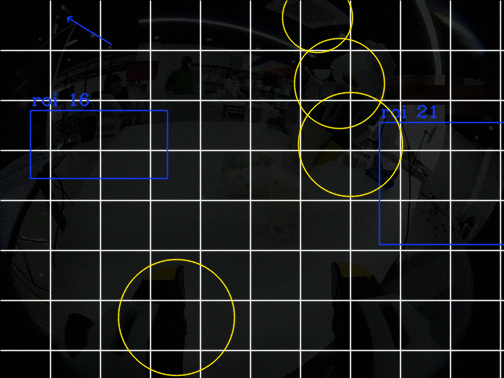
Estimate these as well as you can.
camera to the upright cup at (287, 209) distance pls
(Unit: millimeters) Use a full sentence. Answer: The upright cup at (287, 209) is at a depth of 245 mm.
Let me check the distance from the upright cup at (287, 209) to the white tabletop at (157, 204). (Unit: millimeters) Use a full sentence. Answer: The estimated distance from the white tabletop at (157, 204) to the upright cup at (287, 209) is 258 mm.
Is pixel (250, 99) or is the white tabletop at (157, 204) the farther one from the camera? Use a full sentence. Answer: When pixel (250, 99) and the white tabletop at (157, 204) are compared by camera distance, the farther is pixel (250, 99).
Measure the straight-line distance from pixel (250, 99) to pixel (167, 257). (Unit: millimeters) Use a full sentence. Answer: Pixel (250, 99) and pixel (167, 257) are 2584 mm apart.
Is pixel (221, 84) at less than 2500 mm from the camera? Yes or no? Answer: no
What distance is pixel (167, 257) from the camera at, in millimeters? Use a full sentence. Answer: Pixel (167, 257) appears at a camera distance of 215 mm.
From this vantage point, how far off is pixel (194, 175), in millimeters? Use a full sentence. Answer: The distance between the lens and pixel (194, 175) is 430 mm.
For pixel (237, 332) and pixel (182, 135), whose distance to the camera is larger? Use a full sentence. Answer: Comparing how far pixel (237, 332) and pixel (182, 135) are from the camera, the farther is pixel (182, 135).
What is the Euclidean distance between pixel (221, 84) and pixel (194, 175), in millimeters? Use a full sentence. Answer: The real-world distance between pixel (221, 84) and pixel (194, 175) is approximately 5114 mm.
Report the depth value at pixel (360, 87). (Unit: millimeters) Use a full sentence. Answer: From where the picture was taken, pixel (360, 87) is about 147 mm away.
